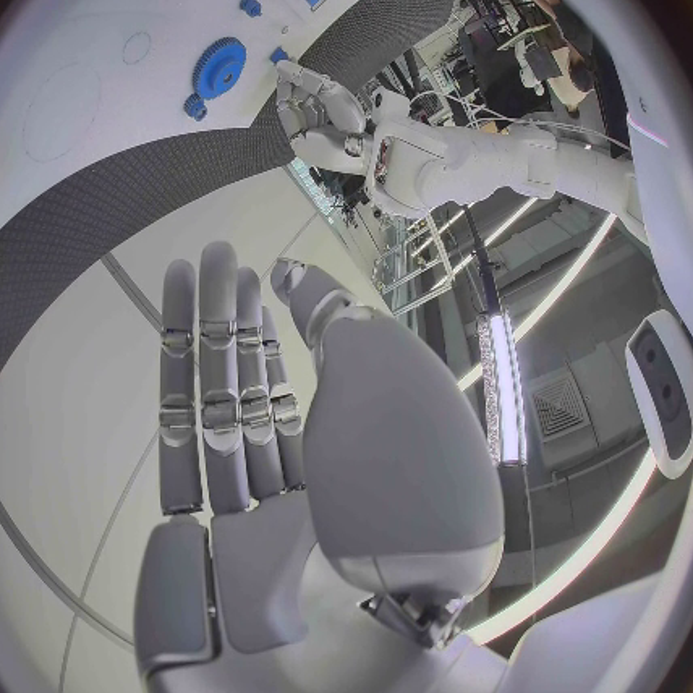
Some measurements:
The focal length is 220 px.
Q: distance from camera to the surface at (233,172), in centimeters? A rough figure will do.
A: Approximately 39 cm
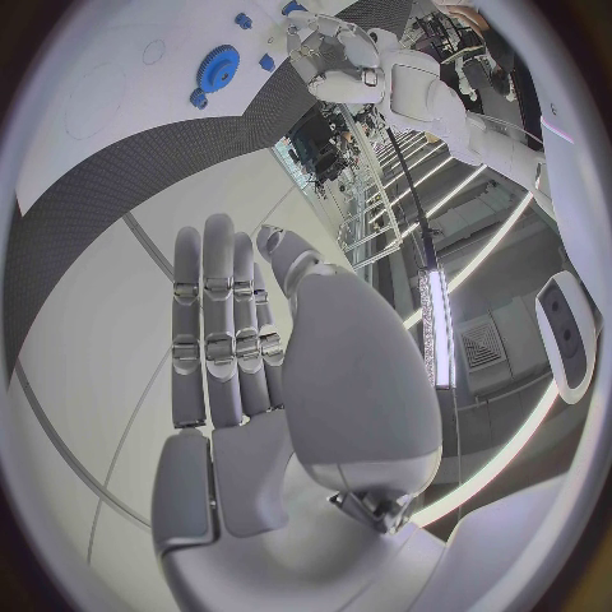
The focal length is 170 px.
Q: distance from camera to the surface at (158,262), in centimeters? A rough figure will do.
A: Approximately 80 cm
